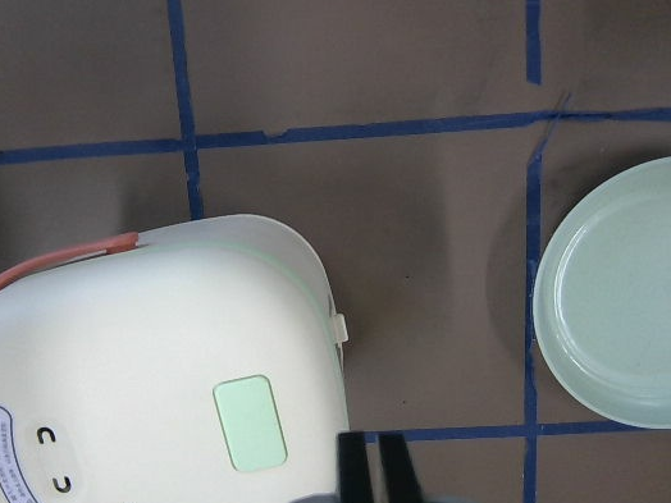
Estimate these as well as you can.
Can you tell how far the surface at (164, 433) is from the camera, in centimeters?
Roughly 26.6 centimeters from the viewpoint.
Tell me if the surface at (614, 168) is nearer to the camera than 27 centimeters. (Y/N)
N
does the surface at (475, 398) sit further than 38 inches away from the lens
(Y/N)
N
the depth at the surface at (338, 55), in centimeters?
40.9 centimeters or so.
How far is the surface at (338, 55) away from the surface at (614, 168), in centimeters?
About 20.8 centimeters, straight-line.
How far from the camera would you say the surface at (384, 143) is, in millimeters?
Its depth is about 420 millimeters.
